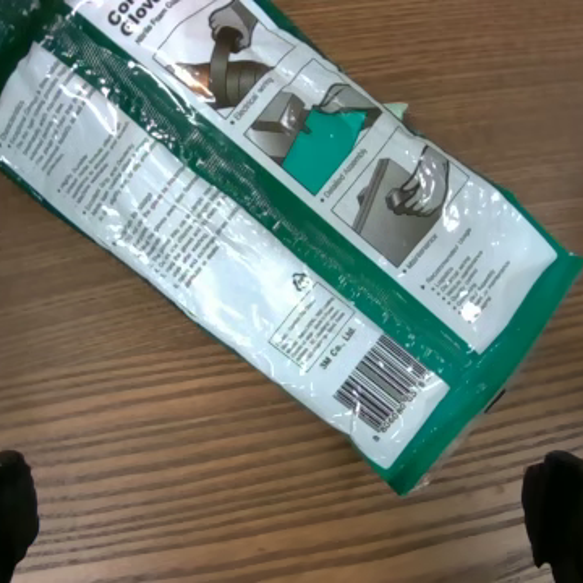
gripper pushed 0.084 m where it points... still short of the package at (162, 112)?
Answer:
Yes
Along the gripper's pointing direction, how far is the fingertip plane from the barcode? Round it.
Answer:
Approx. 0.12 m.
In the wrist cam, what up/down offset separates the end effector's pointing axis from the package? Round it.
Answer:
Moving 0.04 m up aligns it.
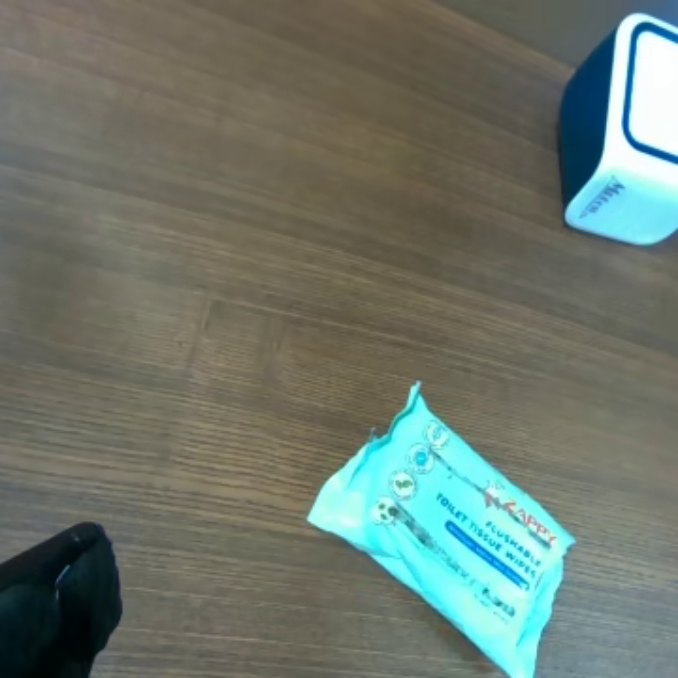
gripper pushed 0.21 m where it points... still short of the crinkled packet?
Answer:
No
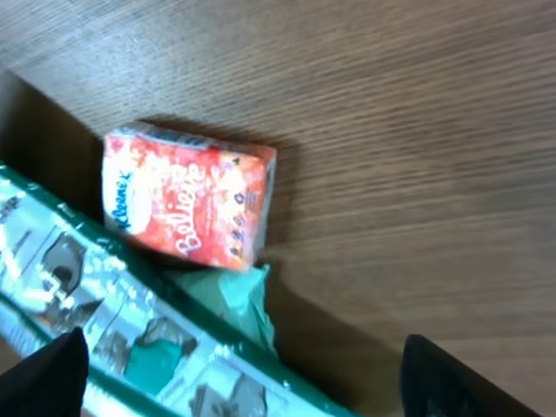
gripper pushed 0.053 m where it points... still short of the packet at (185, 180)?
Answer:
Yes
